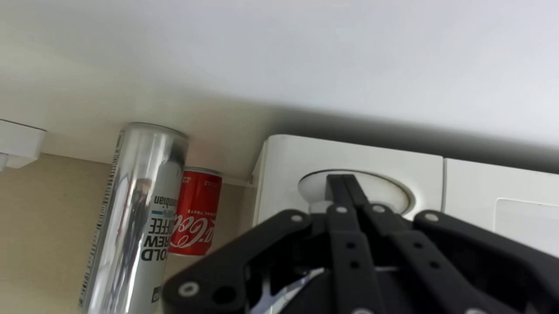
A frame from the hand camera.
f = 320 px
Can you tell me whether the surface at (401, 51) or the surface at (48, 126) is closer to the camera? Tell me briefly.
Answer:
Going with the surface at (401, 51).
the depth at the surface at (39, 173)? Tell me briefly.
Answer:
Close to 0.493 m.
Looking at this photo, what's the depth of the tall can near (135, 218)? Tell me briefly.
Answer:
The depth is 0.239 m.
